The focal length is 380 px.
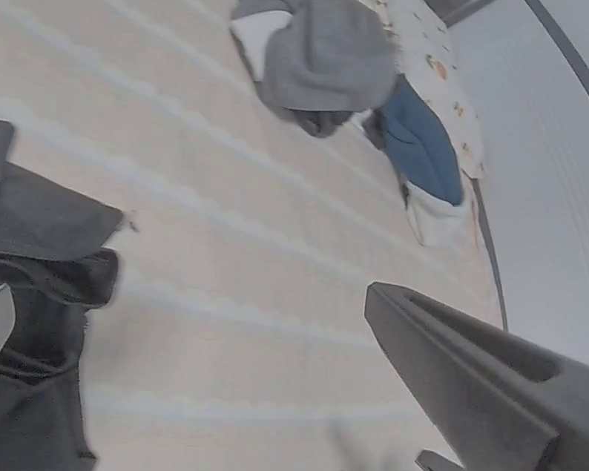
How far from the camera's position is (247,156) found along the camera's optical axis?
1.213ft

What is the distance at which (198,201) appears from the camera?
0.308 meters

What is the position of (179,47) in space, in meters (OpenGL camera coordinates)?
(-0.106, 0.177, -0.326)

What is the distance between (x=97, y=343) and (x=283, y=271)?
0.625 feet

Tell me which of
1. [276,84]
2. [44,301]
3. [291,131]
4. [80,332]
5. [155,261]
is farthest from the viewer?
[291,131]

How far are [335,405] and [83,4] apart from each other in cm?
44.2

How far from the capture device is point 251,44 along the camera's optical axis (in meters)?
0.392

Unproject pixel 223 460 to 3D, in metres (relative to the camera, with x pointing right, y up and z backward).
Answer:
(-0.042, -0.168, -0.279)

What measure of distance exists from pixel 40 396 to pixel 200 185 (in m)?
0.197

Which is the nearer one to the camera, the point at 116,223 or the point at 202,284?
the point at 116,223

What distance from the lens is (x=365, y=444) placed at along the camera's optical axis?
16.80 inches

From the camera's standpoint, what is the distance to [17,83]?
0.634 feet

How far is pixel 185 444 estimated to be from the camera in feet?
0.842

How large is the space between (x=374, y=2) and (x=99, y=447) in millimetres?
1163

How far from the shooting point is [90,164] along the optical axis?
233 millimetres

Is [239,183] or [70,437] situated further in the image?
[239,183]

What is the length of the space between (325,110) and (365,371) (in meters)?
0.294

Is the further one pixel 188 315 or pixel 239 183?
pixel 239 183

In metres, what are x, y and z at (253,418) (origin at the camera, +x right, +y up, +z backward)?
(-0.026, -0.146, -0.310)

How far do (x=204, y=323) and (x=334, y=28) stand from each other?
0.344 metres

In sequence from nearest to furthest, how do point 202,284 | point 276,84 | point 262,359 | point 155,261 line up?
point 155,261 < point 202,284 < point 262,359 < point 276,84

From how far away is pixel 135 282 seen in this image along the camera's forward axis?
0.250 m

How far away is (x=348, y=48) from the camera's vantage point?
41.2 centimetres
